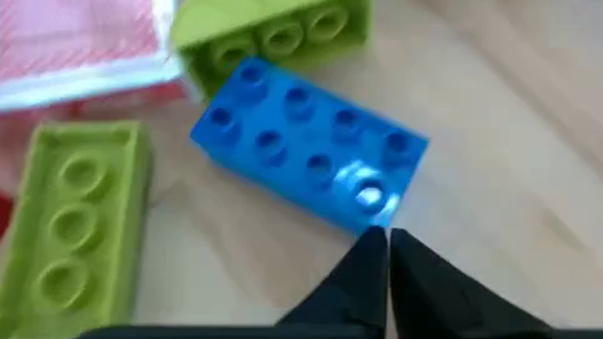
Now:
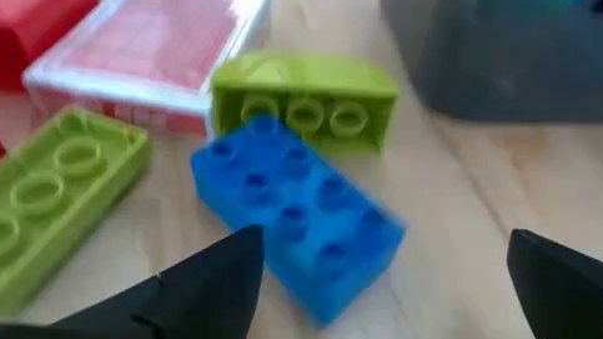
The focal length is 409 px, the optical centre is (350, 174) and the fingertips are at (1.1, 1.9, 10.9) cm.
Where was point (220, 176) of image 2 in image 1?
[232, 147]
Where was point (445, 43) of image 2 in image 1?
out of view
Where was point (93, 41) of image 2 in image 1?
[4, 37]
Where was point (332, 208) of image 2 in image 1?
[352, 141]
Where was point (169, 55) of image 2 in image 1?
[101, 22]
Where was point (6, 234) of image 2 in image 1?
[72, 275]
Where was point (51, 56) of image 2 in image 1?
out of view
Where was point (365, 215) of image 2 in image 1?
[388, 139]
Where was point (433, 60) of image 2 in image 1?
out of view
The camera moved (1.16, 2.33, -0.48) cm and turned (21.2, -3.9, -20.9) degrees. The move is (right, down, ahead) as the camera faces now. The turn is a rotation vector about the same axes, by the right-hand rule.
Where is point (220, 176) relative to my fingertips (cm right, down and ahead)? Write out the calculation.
Match in image 1: (232, 147)
Lens distortion: small
Without the rotation = (232, 147) rotated by (-21.2, 3.9, 20.9) degrees = (248, 261)
Shift in y = 261 - 176 = 85 px
Pixels from centre = 261 - 174 = 87 px
Depth = (focal length * move down - pixels from centre * move ahead) / shift = (409 * 2.33 - 87 * (-0.48)) / 85 = (952.97 - (-41.76)) / 85 = 994.73 / 85 = 11.7 cm
Right of the camera = (x - centre x) * depth / focal length = (220 - 350) * 11.7 / 409 = -3.7 cm
Down from the camera = (y - centre y) * depth / focal length = (176 - 174) * 11.7 / 409 = 0.1 cm
From the fingertips = (right, down, depth) - fingertips = (-3.7, 0.1, 11.7) - (1.1, 1.9, 10.9) = (-4.8, -1.8, 0.8) cm
Would closing now pinch that exact spot? maybe
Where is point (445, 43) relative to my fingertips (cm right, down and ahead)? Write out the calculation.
Match in image 1: out of view, so can't triangulate
Depth by eye: about 16.1 cm
Right of the camera = (x - centre x) * depth / focal length = (445 - 350) * 16.1 / 409 = 3.7 cm
Down from the camera = (y - centre y) * depth / focal length = (43 - 174) * 16.1 / 409 = -5.2 cm
From the fingertips = (right, down, depth) - fingertips = (3.7, -5.2, 16.1) - (1.1, 1.9, 10.9) = (2.6, -7.1, 5.2) cm
Would closing now pinch that exact spot? no
